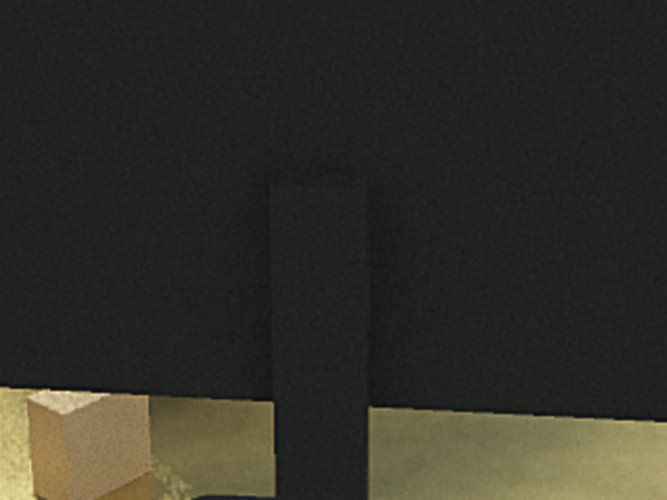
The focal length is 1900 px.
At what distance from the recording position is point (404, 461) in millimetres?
1361

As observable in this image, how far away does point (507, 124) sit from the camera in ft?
3.548

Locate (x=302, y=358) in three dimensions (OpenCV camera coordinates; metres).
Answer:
(-0.018, 0.064, 1.125)

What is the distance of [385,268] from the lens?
112.5 cm

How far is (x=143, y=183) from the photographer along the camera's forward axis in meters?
1.124

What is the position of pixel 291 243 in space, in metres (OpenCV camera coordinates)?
(-0.024, -0.004, 1.098)

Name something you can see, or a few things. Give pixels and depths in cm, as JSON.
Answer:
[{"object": "monitor", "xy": [335, 178], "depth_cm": 109.5}, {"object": "box", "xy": [86, 444], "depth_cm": 129.4}]

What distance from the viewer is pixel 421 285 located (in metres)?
1.126

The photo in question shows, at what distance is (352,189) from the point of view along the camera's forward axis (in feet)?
3.543

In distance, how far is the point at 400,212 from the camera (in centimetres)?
111.0

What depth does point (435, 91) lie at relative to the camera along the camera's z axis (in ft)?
3.540
